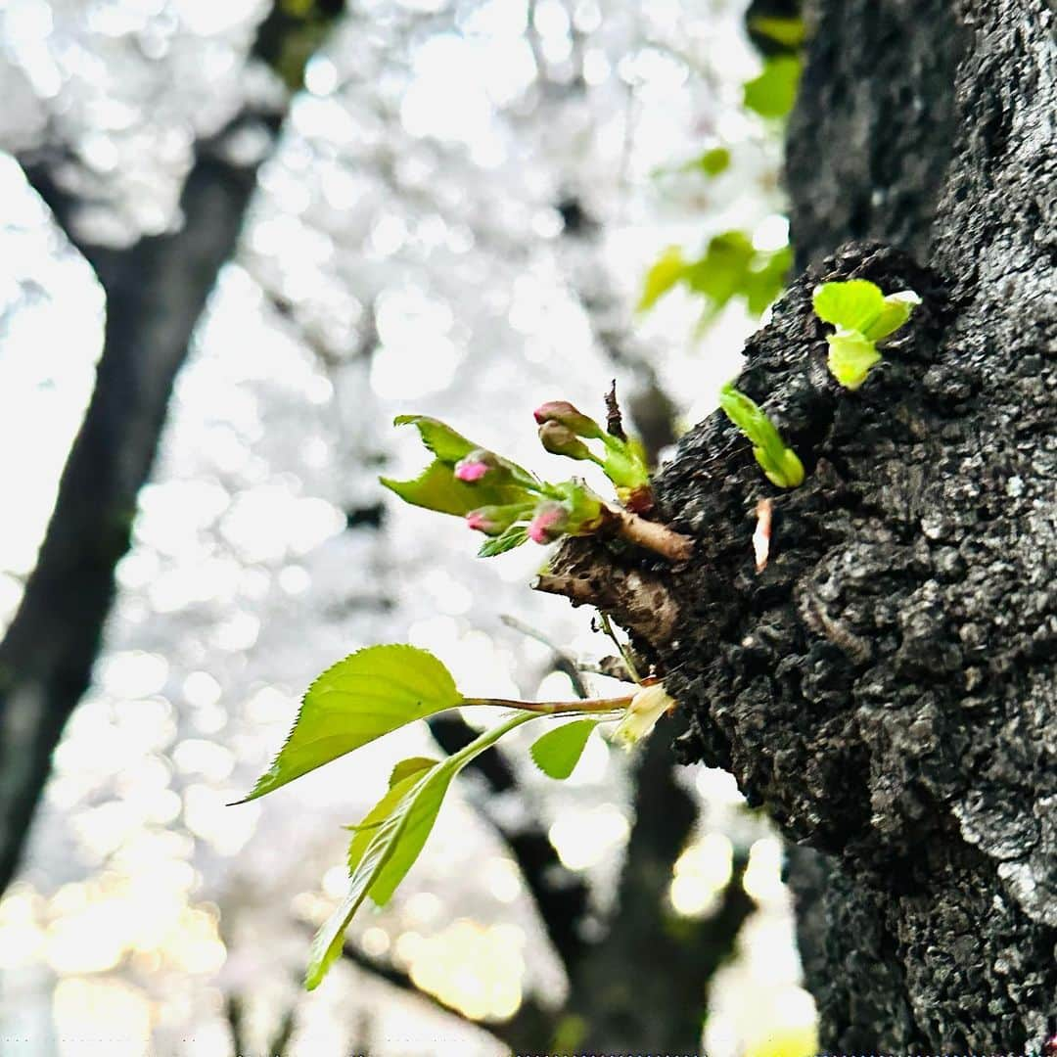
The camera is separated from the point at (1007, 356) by 236 mm.
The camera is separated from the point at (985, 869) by 221 mm.
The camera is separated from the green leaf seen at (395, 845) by 230 mm.
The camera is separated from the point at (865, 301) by 229 mm.
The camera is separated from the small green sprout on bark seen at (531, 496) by 229 mm.
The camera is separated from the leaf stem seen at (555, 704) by 250 mm.
